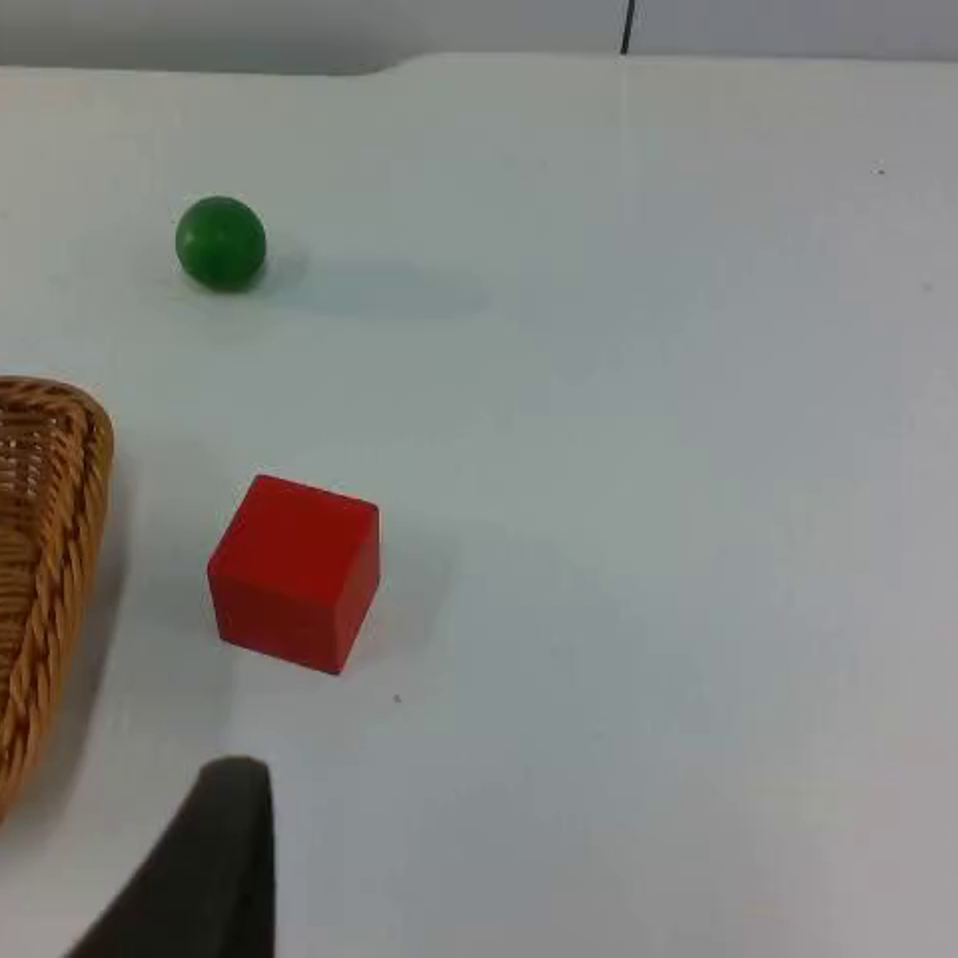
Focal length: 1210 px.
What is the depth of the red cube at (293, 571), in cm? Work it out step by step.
Physical size ≈ 6.4 cm
Edge pixels: (269, 653), (318, 490)
Size in pixels = √((318 - 269)² + (653 - 490)²) = 170 px
Distance = focal length × physical size / size in pixels = 1210 × 6.4 / 170 = 45.6 cm
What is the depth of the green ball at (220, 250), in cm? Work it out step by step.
Physical size ≈ 4.4 cm
Edge pixels: (220, 196), (220, 290)
Size in pixels = 290 - 196 = 94 px
Distance = focal length × physical size / size in pixels = 1210 × 4.4 / 94 = 56.6 cm
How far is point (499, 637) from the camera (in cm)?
46.5
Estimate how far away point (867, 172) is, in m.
0.65
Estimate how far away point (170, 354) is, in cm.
57.3
